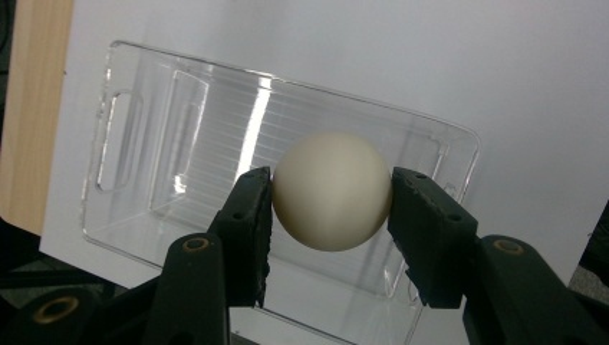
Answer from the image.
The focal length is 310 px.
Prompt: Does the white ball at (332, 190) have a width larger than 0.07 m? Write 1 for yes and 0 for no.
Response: 0

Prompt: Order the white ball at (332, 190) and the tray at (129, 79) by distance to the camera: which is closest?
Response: The white ball.

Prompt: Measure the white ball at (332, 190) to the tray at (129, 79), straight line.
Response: 0.319 m.

